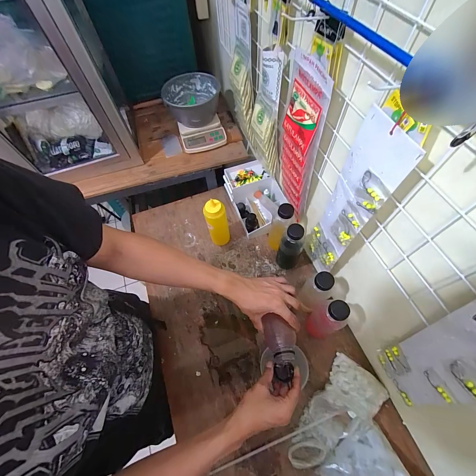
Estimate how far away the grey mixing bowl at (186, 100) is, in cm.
88.0
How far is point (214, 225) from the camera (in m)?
0.689
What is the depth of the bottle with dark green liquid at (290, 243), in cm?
67.4
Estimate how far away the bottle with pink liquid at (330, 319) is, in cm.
58.2
